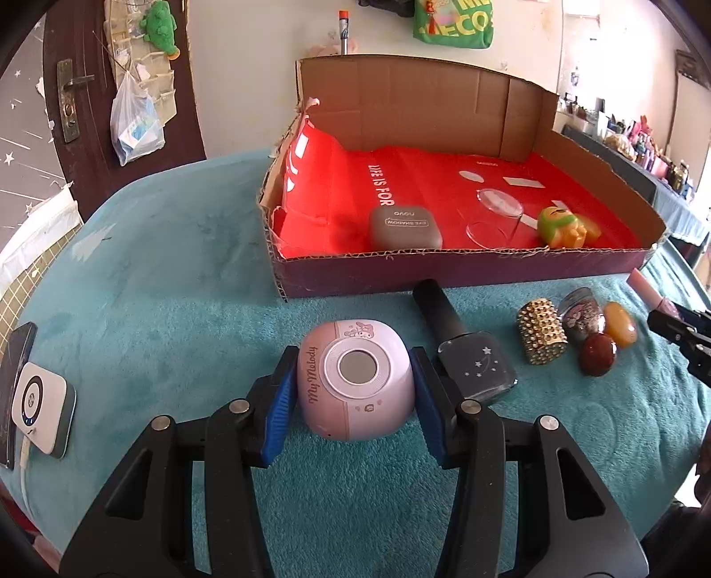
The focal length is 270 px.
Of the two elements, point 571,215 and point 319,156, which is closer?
point 571,215

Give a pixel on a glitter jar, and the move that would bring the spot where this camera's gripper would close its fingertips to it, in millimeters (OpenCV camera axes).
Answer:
[580, 313], offset (139, -17, -7)

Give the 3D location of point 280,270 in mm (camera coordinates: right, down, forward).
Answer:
(-37, -7, 135)

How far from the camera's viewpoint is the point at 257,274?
0.178 metres

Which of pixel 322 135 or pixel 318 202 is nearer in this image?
pixel 318 202

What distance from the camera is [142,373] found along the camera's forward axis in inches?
4.72

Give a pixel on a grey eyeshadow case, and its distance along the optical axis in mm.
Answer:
(407, 226), 177 mm

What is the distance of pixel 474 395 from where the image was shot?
0.330 feet

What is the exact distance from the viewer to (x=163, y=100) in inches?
26.16

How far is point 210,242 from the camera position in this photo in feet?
0.676

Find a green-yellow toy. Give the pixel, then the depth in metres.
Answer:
[560, 226], 0.172 metres

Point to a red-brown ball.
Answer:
(597, 353)

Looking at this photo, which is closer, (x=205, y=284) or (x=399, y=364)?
(x=399, y=364)

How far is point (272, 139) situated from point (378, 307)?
1.239 metres

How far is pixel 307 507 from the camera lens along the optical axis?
8.2 cm

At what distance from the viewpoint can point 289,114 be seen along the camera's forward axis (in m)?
1.027

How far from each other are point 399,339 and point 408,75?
1.071 feet

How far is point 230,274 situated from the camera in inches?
7.03

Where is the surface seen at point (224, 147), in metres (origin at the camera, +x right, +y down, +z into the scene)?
(-0.628, -0.667, 1.118)

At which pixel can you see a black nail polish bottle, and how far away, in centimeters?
(470, 364), 11.0 centimeters

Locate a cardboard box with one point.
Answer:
(444, 276)

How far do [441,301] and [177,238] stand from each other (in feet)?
0.747

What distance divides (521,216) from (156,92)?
112.5 centimetres
